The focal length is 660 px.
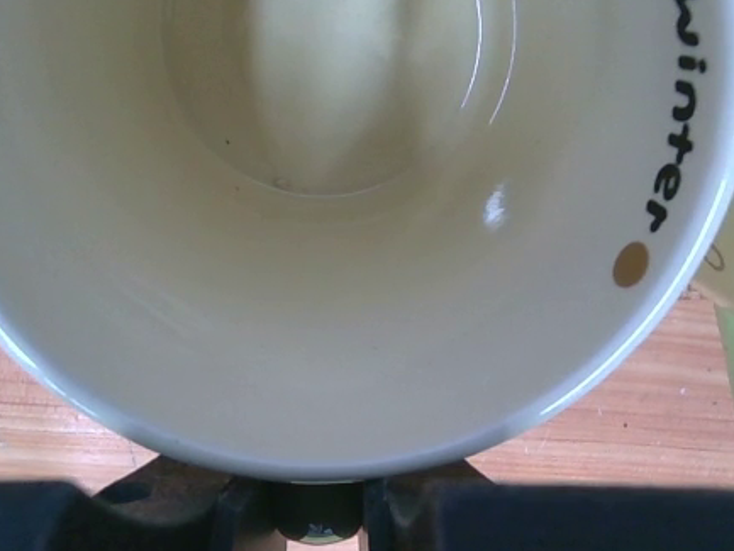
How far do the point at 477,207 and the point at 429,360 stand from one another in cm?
3.7

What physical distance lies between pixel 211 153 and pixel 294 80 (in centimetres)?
2.5

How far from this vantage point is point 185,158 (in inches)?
5.25

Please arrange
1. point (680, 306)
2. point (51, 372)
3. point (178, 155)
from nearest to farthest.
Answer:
point (51, 372)
point (178, 155)
point (680, 306)

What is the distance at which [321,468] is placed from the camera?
0.248 feet

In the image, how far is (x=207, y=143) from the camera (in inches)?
5.84

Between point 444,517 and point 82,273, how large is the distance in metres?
0.068

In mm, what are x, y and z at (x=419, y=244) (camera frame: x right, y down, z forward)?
(10, -5, 120)

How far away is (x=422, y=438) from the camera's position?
0.253 feet

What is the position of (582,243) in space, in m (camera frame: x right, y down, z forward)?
(0.029, -0.004, 0.089)

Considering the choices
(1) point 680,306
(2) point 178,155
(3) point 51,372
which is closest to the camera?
(3) point 51,372

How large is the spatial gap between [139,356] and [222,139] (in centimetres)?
7.9

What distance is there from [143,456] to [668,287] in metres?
0.166

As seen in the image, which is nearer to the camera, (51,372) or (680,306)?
(51,372)

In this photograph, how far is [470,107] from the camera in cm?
14.5

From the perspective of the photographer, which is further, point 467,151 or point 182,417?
point 467,151

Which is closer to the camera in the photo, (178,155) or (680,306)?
(178,155)

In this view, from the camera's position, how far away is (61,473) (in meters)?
0.194

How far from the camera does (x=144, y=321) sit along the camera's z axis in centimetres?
8.8

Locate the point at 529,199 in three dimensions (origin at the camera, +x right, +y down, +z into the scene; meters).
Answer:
(0.026, -0.012, 0.105)

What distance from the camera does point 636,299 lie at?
0.076 m

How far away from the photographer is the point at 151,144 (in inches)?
4.81
